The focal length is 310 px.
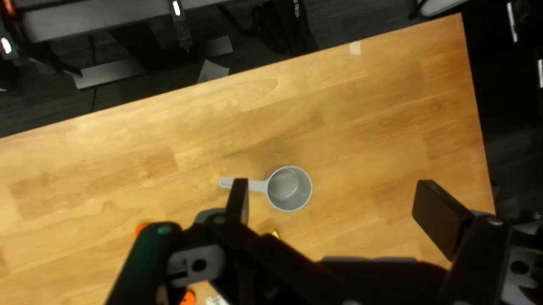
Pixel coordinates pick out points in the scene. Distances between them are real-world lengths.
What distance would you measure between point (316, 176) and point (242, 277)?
545 mm

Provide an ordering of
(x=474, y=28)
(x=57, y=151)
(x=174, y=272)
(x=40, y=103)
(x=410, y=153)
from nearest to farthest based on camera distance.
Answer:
1. (x=174, y=272)
2. (x=57, y=151)
3. (x=410, y=153)
4. (x=40, y=103)
5. (x=474, y=28)

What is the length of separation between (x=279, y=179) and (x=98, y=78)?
0.908 meters

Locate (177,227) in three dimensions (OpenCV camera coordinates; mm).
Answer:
(-33, 26, 110)

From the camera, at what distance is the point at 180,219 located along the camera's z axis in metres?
0.583

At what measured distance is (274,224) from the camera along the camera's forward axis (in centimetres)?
62.5

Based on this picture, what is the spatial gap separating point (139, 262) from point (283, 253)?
0.042m

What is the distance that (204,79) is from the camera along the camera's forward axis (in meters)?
1.264

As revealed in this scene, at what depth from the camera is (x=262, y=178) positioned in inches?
23.96

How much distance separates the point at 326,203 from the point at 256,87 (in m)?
0.274

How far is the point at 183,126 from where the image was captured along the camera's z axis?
565mm

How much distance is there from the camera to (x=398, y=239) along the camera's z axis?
2.267 ft

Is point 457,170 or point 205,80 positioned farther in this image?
point 205,80

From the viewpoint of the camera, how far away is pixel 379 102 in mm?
641

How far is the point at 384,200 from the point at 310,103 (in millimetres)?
267

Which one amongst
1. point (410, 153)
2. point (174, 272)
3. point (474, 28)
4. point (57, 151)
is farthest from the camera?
point (474, 28)

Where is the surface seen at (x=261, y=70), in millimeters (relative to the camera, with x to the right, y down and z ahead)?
(-22, -158, 584)

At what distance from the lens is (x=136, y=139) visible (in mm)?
550

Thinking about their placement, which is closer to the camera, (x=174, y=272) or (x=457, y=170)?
(x=174, y=272)

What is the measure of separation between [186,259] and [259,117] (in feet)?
1.623

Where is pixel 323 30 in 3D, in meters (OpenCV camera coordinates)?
(0.221, -0.542, 1.356)

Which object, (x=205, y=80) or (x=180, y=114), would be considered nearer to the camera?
(x=180, y=114)

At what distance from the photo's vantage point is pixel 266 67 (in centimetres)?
58.6
